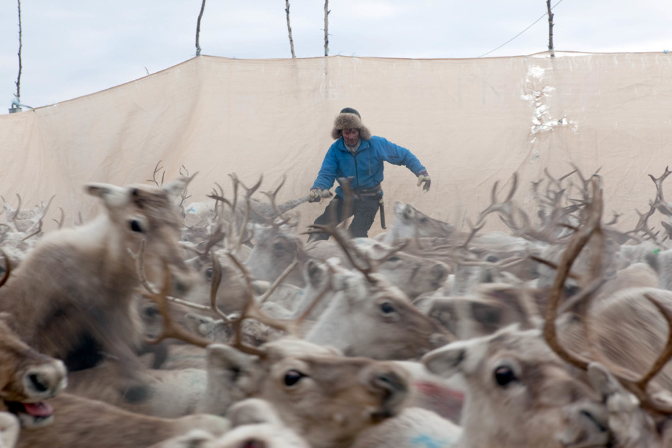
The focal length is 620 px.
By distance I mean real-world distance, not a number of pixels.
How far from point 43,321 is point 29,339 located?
0.10 metres

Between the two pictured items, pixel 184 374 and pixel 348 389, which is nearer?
pixel 348 389

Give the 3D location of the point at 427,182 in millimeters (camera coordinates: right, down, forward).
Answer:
(1008, -455, 6809)

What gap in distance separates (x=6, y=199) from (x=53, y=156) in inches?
41.7

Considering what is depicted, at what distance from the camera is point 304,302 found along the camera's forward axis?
350 centimetres

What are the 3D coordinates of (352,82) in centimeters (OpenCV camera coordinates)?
(25, -212, 927)

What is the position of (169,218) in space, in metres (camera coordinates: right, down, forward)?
(-0.76, -0.02, 2.83)

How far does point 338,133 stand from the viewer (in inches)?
270

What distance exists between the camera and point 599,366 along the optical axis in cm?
141

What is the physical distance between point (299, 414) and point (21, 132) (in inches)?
382

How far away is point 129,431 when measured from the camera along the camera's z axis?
191 centimetres

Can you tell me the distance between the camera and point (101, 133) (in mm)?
9562

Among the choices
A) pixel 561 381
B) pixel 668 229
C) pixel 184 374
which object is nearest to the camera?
pixel 561 381

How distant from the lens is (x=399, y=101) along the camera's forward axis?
923 cm

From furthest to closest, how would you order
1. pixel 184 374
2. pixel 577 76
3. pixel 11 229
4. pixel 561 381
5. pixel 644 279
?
pixel 577 76
pixel 11 229
pixel 644 279
pixel 184 374
pixel 561 381

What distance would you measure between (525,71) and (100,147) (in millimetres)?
6519

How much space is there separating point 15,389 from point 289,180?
7417mm

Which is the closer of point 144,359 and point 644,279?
point 144,359

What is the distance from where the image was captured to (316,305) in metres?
3.40

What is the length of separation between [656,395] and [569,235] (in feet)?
9.23

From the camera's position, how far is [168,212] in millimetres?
2848

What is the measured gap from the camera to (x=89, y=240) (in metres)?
2.87

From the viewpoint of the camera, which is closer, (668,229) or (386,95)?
(668,229)
